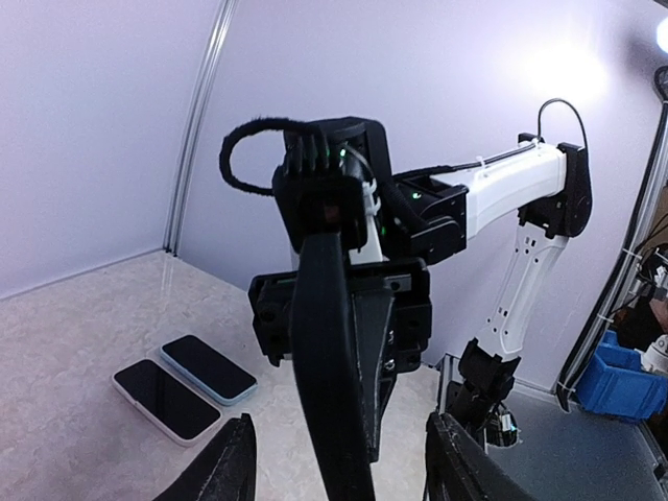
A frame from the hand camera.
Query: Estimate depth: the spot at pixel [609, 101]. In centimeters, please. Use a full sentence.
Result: In this image, the depth of the spot at pixel [609, 101] is roughly 55.2 centimeters.
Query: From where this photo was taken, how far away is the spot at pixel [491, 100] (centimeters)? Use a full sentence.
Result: The distance between the lens and the spot at pixel [491, 100] is 63.3 centimeters.
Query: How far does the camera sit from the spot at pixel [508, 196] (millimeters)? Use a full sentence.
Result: The depth of the spot at pixel [508, 196] is 326 millimeters.
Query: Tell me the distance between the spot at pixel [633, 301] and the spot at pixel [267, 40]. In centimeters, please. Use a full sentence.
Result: The straight-line distance between the spot at pixel [633, 301] and the spot at pixel [267, 40] is 98.5 centimeters.
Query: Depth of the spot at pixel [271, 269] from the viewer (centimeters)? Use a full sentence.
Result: Along the camera's viewing axis, the spot at pixel [271, 269] is 84.7 centimeters out.
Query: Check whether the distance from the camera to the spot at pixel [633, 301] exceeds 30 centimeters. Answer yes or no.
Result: yes
